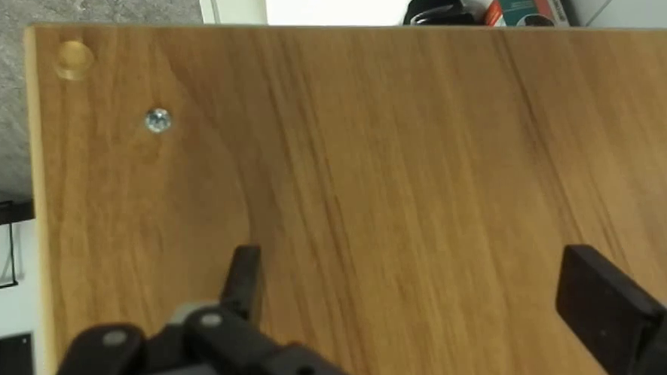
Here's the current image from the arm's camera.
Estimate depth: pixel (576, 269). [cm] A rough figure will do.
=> 15 centimetres
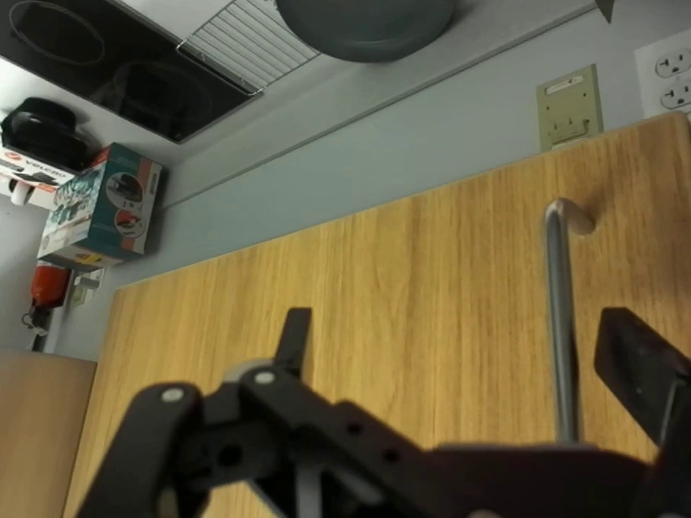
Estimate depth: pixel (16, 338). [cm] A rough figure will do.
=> 150 centimetres
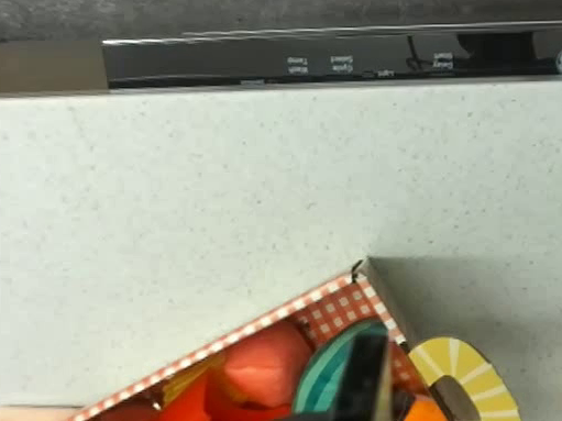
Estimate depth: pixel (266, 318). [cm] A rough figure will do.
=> 45 centimetres
